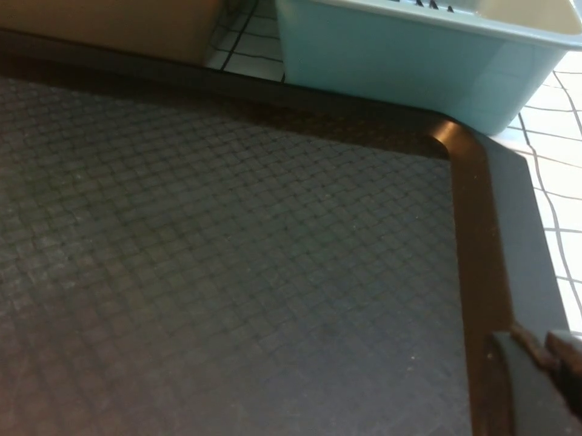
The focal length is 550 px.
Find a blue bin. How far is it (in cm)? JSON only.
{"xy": [414, 67], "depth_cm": 33.7}
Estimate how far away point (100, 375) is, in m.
0.204
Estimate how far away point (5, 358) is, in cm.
20.3
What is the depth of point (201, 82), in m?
0.352
